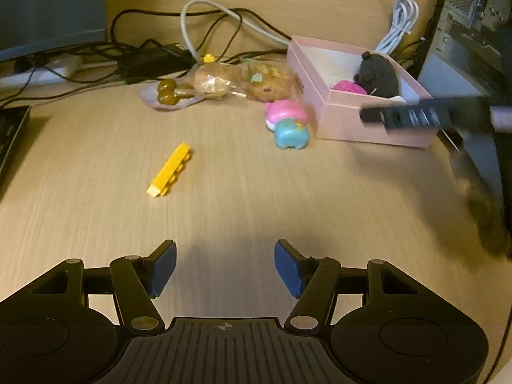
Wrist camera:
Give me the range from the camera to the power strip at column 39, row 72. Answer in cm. 35.3 centimeters.
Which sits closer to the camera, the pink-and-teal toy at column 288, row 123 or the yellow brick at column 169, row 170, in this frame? The yellow brick.
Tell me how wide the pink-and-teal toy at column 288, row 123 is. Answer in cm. 4.5 centimeters.
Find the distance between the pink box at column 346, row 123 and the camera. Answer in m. 0.297 meters.
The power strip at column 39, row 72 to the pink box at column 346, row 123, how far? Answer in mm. 478 millimeters.
